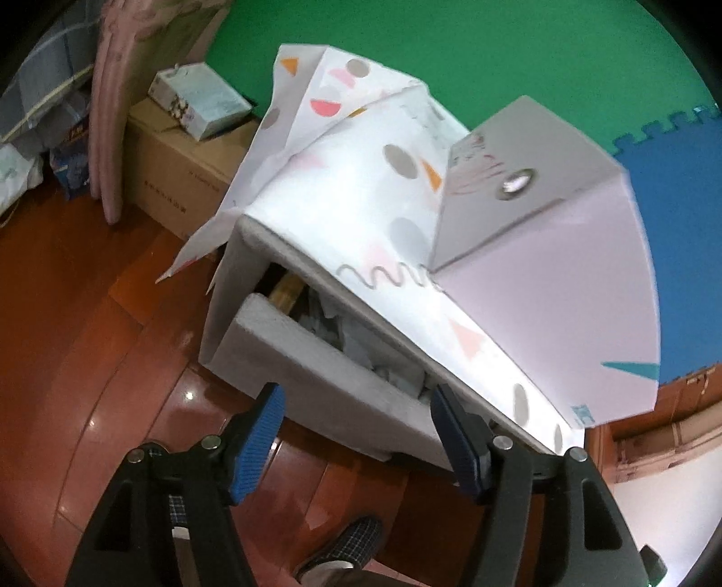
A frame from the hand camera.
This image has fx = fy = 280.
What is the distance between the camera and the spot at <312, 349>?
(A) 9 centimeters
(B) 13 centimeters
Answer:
B
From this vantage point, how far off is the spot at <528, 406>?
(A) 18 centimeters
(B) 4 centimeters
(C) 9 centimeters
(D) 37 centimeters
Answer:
A
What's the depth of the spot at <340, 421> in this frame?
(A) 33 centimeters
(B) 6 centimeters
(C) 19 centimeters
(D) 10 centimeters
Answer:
C
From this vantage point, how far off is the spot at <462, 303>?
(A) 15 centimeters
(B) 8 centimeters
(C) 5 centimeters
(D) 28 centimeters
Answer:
A
